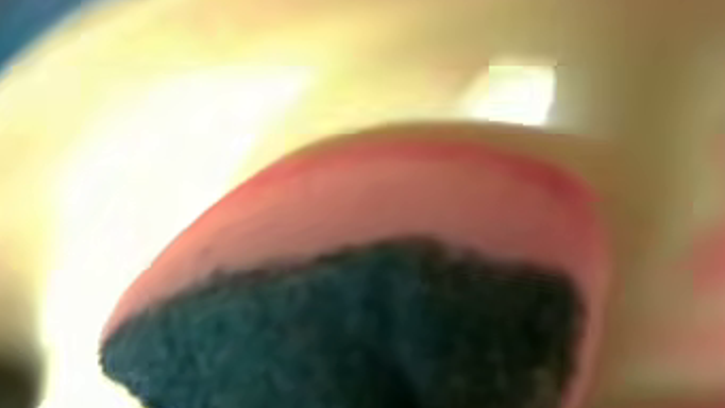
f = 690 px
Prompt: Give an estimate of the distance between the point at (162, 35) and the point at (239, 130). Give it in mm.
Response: 15

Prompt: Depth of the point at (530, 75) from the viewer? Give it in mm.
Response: 79

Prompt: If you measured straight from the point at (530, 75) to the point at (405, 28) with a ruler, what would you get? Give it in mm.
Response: 15

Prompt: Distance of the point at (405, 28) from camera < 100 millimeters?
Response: Yes.

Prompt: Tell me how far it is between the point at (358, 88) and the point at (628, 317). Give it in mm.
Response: 44

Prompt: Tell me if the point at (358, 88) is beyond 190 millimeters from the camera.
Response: No.

